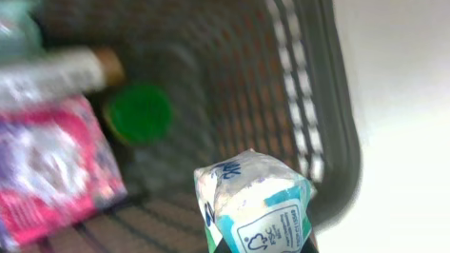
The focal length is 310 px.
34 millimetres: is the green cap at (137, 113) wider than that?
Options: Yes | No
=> Yes
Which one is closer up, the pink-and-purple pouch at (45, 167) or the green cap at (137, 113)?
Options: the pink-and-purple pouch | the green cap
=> the pink-and-purple pouch
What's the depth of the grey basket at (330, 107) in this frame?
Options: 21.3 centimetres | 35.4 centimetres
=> 35.4 centimetres
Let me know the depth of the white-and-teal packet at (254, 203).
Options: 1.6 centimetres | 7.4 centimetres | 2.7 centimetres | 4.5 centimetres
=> 7.4 centimetres
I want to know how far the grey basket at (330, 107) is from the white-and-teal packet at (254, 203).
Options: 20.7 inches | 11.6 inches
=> 11.6 inches
